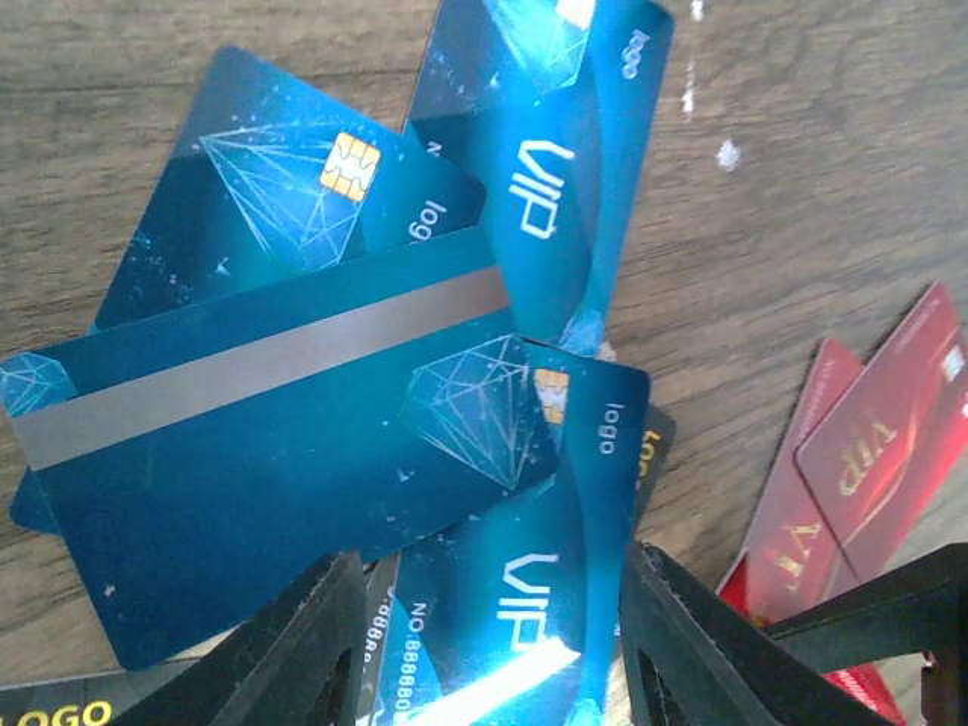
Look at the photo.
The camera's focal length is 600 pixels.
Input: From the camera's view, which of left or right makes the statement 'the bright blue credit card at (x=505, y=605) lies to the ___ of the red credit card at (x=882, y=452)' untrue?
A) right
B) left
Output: A
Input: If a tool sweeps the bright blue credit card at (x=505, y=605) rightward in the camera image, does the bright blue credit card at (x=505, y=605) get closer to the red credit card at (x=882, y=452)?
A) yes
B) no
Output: A
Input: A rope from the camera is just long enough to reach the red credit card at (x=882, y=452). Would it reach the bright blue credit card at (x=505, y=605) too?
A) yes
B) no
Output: A
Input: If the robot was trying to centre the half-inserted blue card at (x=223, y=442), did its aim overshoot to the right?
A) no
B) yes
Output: B
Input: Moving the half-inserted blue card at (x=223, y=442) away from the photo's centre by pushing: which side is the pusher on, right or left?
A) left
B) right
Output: B
